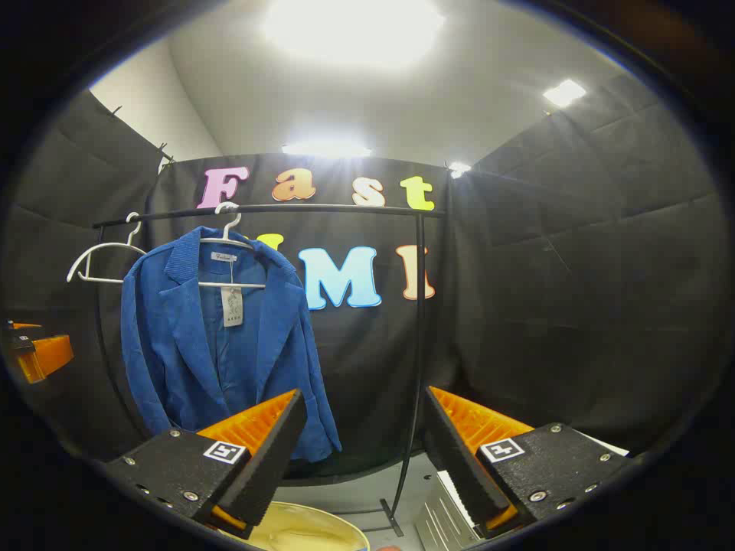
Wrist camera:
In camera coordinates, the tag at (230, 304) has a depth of 43.0 cm.
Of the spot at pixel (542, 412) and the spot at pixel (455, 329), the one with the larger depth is the spot at pixel (455, 329).
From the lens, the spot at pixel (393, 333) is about 103.7 cm away.
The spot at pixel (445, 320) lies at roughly 111.4 cm from the camera.
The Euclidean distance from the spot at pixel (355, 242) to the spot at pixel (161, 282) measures 85.8 cm.
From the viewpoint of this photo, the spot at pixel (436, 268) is 114.7 cm away.
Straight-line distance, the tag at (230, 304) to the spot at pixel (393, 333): 75.2 cm.
